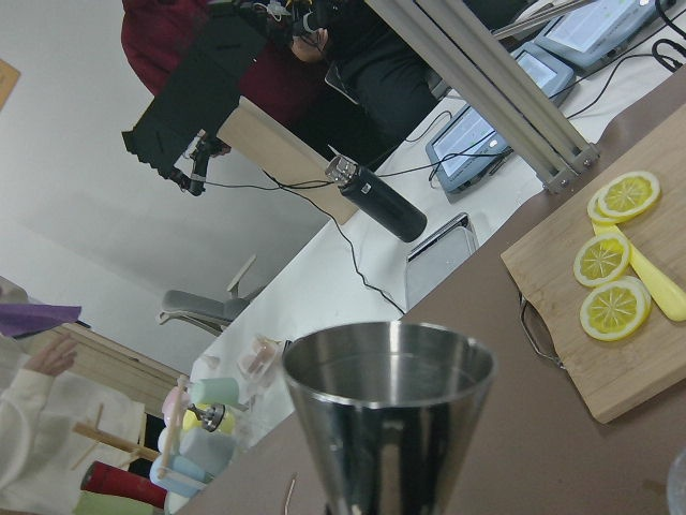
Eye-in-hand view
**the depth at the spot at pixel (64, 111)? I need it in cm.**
231.0

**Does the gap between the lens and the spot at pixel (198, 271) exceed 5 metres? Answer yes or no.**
No.

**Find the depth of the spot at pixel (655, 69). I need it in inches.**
28.5

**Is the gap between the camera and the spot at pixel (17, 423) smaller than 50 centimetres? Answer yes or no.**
No.

